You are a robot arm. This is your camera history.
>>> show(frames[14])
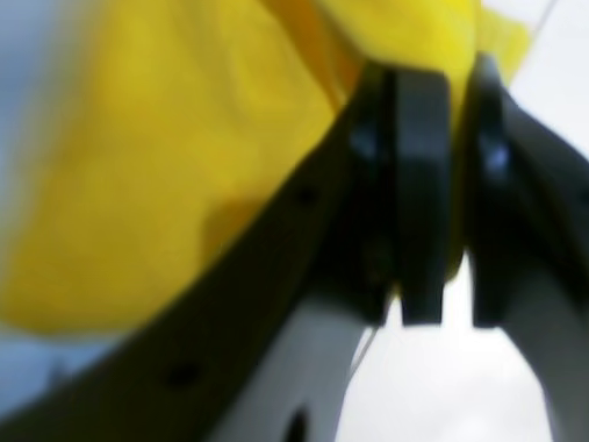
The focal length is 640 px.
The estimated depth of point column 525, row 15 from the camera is 21.7 cm.
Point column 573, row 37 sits 21.6 cm from the camera.
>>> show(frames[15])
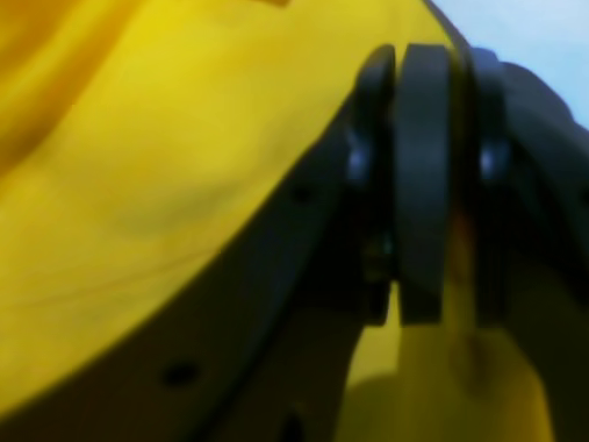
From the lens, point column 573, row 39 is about 11.0 cm away.
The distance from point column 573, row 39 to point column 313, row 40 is 5.1 cm.
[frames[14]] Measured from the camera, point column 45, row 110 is 25.1 cm away.
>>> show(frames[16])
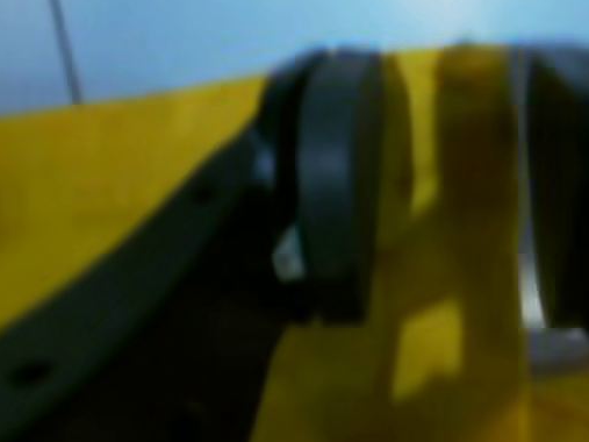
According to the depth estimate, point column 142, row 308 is 7.1 cm from the camera.
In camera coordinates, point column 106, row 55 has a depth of 13.2 cm.
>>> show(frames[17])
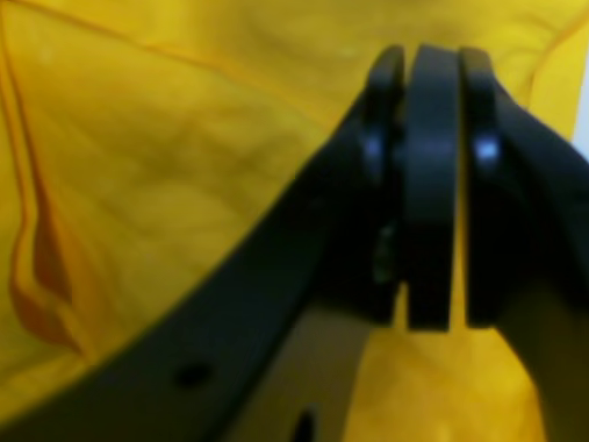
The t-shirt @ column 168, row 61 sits 22.4 cm from the camera.
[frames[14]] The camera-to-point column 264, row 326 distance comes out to 6.7 cm.
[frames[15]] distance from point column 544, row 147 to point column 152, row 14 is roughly 9.2 cm
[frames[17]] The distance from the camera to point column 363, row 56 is 20.7 cm.
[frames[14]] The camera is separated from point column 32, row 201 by 25.9 cm.
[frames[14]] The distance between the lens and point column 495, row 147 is 8.7 cm.
